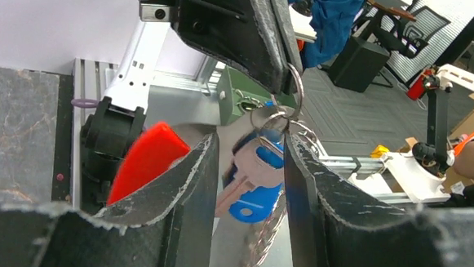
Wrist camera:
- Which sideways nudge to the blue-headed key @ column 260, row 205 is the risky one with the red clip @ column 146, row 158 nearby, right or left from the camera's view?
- Left.
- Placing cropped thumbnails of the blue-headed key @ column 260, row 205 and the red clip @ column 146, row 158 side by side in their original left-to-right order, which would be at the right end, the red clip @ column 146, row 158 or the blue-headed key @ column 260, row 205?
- The blue-headed key.
